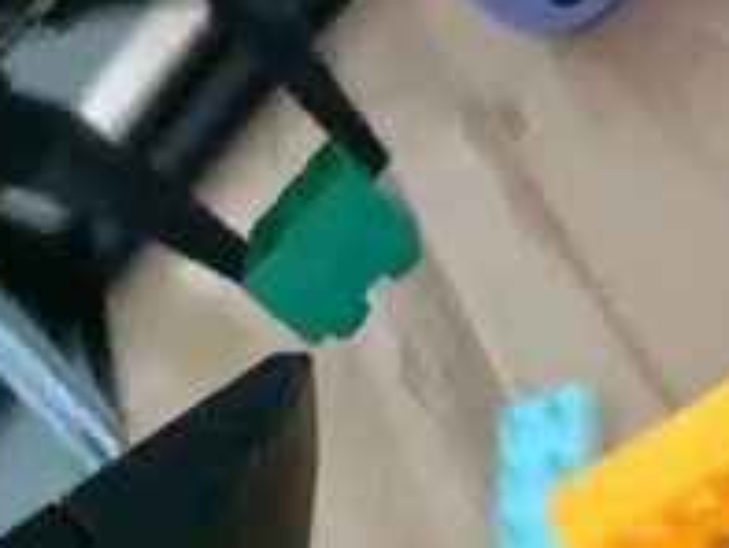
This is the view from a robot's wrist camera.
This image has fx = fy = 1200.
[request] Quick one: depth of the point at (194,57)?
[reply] The estimated depth of the point at (194,57) from the camera is 616 mm.
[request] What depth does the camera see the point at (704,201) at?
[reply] The distance from the camera to the point at (704,201) is 350 mm.
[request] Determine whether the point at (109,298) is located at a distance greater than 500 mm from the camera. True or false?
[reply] True
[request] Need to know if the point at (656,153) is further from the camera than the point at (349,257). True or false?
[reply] True
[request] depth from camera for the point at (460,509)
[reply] The point at (460,509) sits 380 mm from the camera.
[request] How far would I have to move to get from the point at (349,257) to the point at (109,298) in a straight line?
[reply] The direct distance between the point at (349,257) and the point at (109,298) works out to 416 mm.
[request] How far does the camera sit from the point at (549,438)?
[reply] The estimated depth of the point at (549,438) from the camera is 350 mm.
